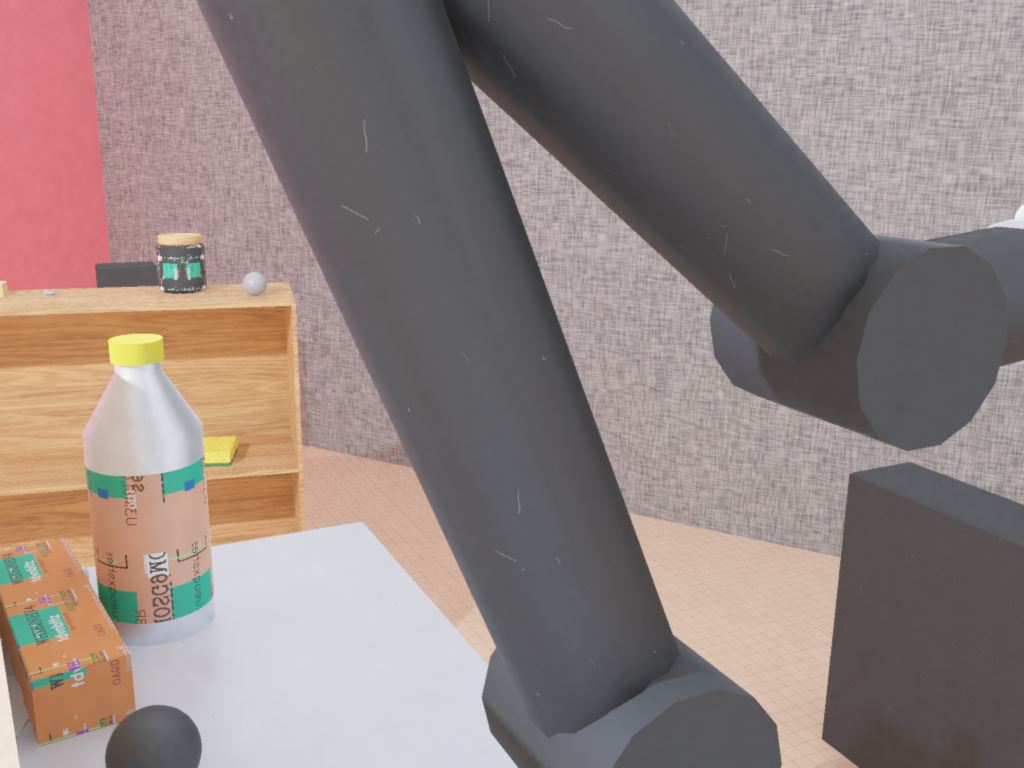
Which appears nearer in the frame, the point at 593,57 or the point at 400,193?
the point at 400,193

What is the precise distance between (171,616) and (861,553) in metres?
1.576

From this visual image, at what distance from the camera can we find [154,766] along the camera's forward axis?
17.30 inches

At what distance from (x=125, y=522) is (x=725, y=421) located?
8.527ft

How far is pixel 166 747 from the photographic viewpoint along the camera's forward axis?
0.443m

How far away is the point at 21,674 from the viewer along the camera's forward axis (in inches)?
20.59

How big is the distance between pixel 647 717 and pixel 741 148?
0.151 m

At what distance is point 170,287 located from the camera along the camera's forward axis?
5.779 ft

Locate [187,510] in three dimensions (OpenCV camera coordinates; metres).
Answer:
(-0.196, 0.076, 0.590)

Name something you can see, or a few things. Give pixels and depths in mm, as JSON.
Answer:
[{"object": "box", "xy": [61, 643], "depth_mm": 522}]

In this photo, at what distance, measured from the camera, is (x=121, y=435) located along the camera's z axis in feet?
1.852

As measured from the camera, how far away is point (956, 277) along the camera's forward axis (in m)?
0.294

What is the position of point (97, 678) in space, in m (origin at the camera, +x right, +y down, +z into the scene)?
(-0.214, 0.152, 0.506)

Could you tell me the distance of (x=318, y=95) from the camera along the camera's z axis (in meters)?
0.197

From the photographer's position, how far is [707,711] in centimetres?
26.5

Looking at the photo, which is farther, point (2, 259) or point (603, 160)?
point (2, 259)

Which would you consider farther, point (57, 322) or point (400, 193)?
point (57, 322)

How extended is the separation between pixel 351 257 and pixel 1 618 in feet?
1.599
